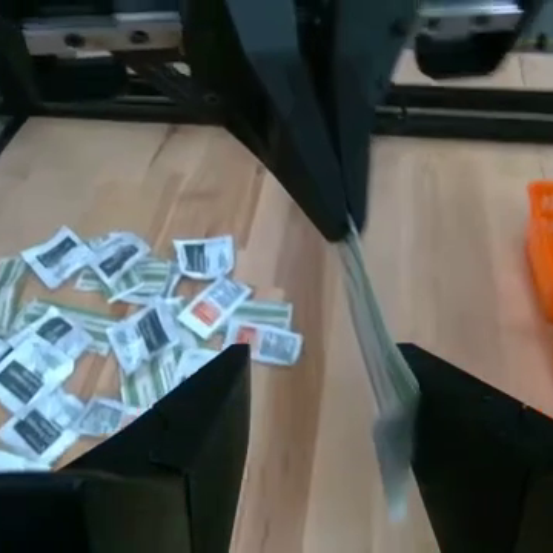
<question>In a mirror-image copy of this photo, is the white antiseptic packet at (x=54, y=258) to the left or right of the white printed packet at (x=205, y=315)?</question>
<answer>right</answer>
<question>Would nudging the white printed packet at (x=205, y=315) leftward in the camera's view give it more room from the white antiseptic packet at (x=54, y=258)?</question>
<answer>no</answer>
